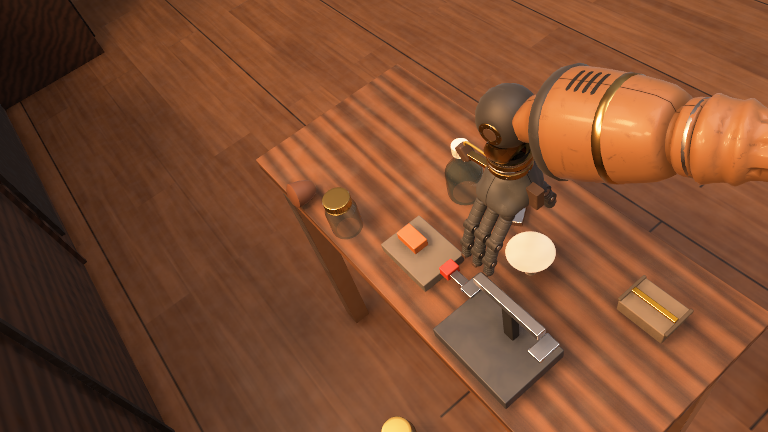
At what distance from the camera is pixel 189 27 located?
3016 mm

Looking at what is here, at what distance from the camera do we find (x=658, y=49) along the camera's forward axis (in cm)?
224.7

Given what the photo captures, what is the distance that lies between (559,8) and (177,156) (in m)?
1.719

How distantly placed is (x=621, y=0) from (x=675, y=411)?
6.896 ft

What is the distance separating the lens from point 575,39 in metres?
2.375

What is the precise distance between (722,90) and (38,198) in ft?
8.021

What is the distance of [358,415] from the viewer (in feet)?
5.375

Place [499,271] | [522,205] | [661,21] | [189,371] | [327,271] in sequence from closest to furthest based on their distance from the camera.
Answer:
[522,205], [499,271], [327,271], [189,371], [661,21]

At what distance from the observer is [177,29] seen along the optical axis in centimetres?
302.7

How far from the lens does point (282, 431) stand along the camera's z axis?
5.430 feet

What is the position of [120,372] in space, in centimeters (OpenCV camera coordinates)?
(-75.1, 44.6, 168.7)

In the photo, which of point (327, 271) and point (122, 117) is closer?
point (327, 271)

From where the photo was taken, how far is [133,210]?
230.3 centimetres

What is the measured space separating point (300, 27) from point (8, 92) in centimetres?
145.4

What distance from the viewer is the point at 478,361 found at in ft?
2.901

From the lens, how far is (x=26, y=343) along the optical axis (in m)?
1.179

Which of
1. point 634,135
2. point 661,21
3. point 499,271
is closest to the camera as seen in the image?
point 634,135

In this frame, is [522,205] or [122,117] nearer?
[522,205]

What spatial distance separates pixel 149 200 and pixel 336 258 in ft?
3.658

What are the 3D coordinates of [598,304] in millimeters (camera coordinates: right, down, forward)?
(336, 138, 926)

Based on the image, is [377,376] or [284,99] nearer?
[377,376]

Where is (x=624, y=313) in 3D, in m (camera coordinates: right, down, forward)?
(0.367, 0.149, 0.902)

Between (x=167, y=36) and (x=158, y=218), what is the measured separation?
1218 millimetres
